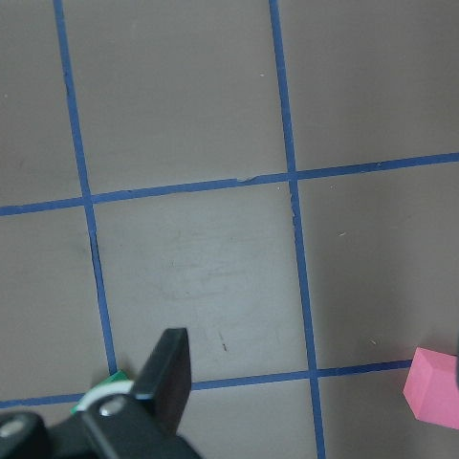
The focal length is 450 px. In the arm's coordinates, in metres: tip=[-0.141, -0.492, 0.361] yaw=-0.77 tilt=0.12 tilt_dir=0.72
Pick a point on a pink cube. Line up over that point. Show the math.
Pink cube: at (437, 402)
Where the gripper would land: (305, 236)
Error right in the image ≈ 0.137 m
Error up in the image ≈ -0.172 m
Image right, in the arm's axes = (cos(yaw), sin(yaw)) = (cos(-0.77), sin(-0.77)) = (0.718, -0.696)
Image up, in the arm's axes = (-sin(yaw), cos(yaw)) = (0.696, 0.718)
Move = error right * image right + error up * image up = 0.137 * (0.718, -0.696) + (-0.172) * (0.696, 0.718) = (-0.021, -0.219) m
New position = tip + move = (-0.141, -0.492) + (-0.021, -0.219) = (-0.162, -0.711) m
Length of the move = sqrt((-0.021)^2 + (-0.219)^2) = 0.220 m
Lined up before moving (within 0.02 m)? 0.220 >= 0.02, so no
